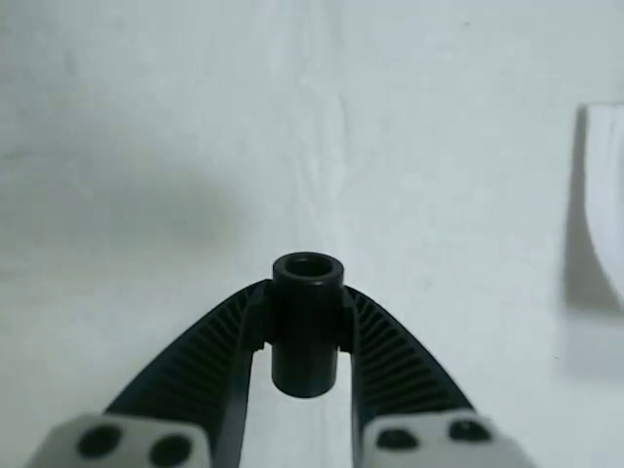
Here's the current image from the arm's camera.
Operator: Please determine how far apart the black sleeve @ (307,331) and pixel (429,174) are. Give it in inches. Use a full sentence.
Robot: The distance separating the black sleeve @ (307,331) and pixel (429,174) is roughly 3.4 inches.
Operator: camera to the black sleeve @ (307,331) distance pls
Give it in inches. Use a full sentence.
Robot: The camera's distance to the black sleeve @ (307,331) comes out to 4.9 inches.
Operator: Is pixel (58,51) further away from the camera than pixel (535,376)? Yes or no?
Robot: No
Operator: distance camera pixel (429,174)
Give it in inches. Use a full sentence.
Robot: The camera depth at pixel (429,174) is 7.0 inches.
